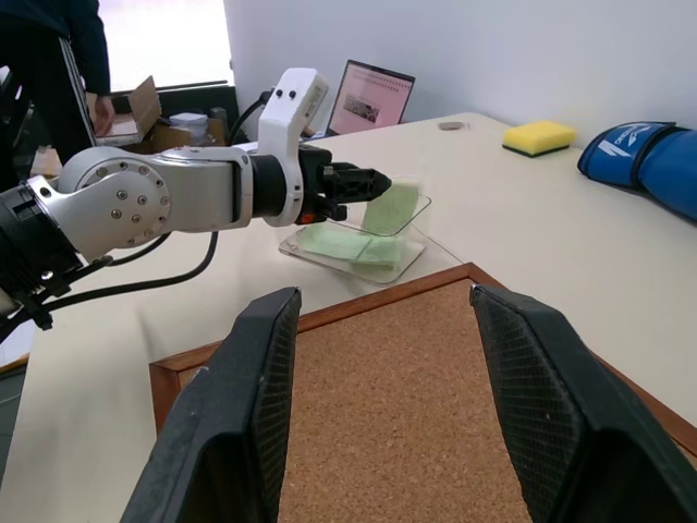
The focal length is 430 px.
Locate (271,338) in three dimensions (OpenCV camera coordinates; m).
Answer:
(-0.012, 0.014, 0.074)

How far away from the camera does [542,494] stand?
0.069 meters

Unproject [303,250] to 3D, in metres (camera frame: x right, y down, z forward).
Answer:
(-0.043, -0.010, 0.464)

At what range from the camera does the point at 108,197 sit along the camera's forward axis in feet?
0.842

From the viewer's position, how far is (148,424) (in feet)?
0.923

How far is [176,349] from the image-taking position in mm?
337

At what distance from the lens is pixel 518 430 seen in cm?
7.7

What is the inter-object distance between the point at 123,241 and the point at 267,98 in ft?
0.569

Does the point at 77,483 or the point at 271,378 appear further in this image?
the point at 77,483

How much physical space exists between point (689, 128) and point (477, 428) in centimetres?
57.5

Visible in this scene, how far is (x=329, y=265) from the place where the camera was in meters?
0.441

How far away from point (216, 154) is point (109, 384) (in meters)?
0.186

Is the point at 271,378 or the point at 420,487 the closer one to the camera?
the point at 271,378

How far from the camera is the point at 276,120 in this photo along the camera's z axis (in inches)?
13.26

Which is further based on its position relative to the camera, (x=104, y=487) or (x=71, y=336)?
(x=71, y=336)

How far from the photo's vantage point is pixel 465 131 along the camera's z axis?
2.669 ft

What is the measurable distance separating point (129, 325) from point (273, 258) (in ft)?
0.500
